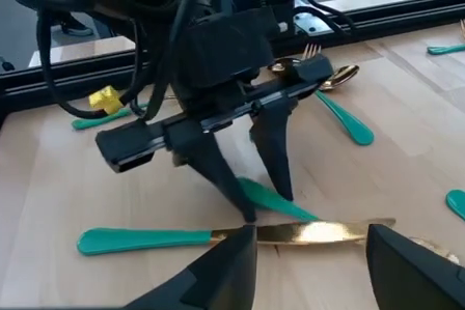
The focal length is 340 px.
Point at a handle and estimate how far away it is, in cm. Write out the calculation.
Position in the image: (101, 240)
Edge pixels: (77, 243), (209, 230)
Span in the image = √((209 - 77)² + (243 - 230)²) = 133 px
Actual span ≈ 9.6 cm
Depth = focal length · actual span / span in the image = 340 · 9.6 / 133 = 24.5 cm
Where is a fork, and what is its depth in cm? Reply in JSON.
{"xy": [361, 135], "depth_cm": 32.7}
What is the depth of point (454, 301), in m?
0.06
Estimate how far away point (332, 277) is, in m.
0.22
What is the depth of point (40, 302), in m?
0.22
